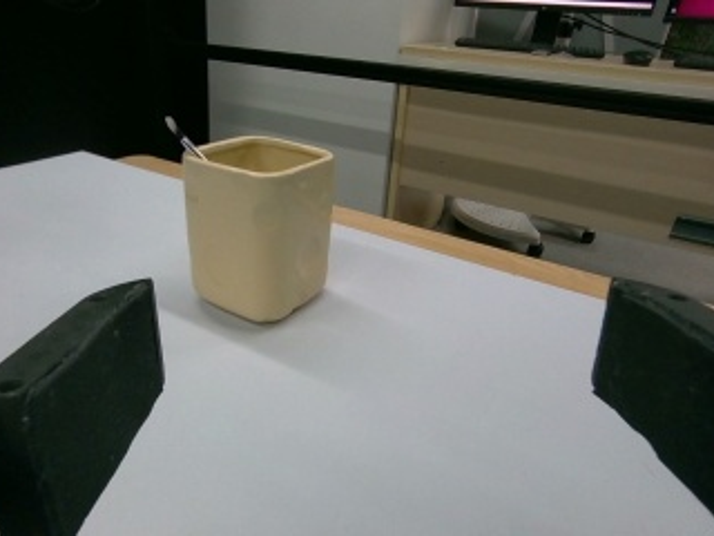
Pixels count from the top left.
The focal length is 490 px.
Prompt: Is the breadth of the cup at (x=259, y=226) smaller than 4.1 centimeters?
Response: no

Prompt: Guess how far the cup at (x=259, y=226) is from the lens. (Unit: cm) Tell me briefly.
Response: 29.2 centimeters from the camera.

